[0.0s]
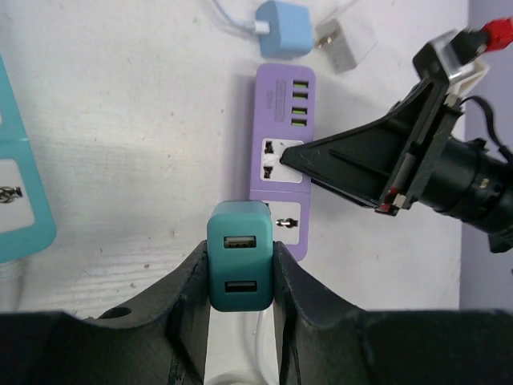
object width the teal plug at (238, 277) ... 1 inch
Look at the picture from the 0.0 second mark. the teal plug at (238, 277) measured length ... 2 inches
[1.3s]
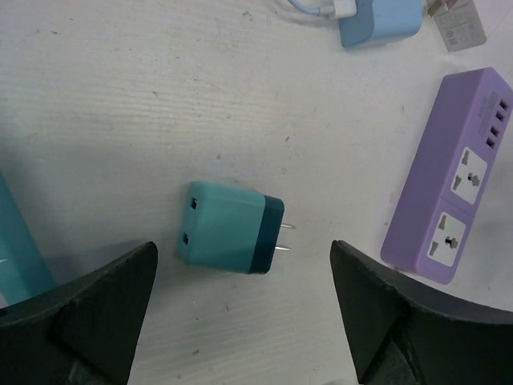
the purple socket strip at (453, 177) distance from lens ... 9 inches
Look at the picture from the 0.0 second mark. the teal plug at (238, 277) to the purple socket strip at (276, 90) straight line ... 7 inches
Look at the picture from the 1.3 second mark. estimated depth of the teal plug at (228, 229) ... 6 inches
